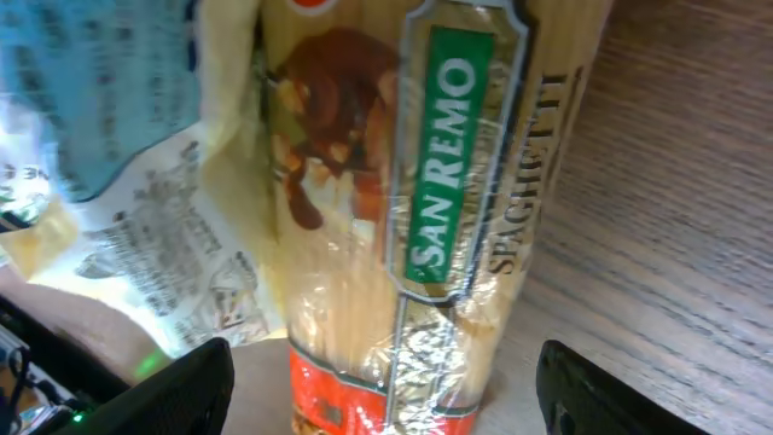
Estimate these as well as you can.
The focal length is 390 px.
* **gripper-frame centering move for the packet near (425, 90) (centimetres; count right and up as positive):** 1, 6
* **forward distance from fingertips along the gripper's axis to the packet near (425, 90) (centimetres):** 1
